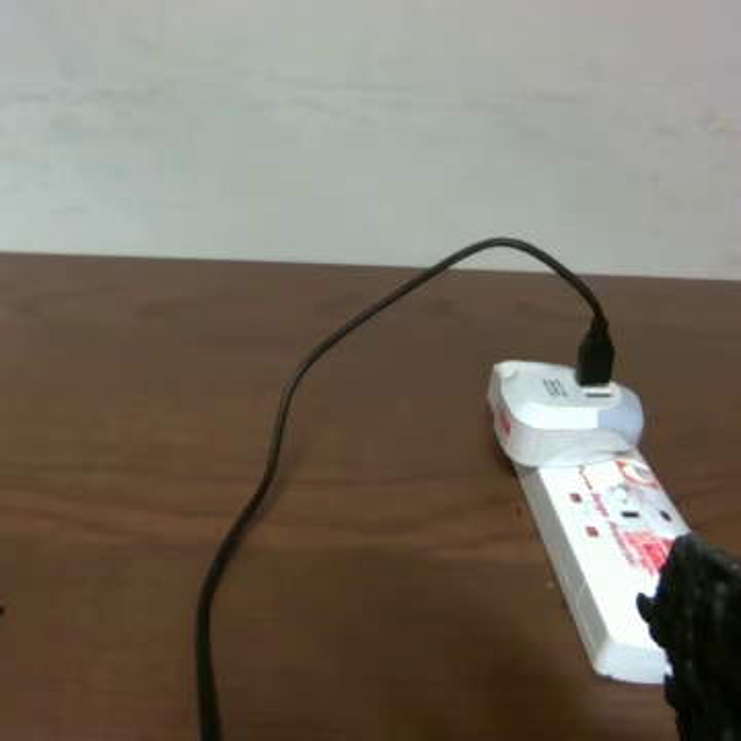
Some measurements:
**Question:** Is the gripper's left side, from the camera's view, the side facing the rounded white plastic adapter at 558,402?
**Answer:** No

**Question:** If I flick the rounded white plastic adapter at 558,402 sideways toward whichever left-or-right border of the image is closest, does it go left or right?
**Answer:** Right

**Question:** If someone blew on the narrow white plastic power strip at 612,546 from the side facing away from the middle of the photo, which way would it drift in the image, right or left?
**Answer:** Left

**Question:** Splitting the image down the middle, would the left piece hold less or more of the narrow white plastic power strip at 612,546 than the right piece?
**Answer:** Less

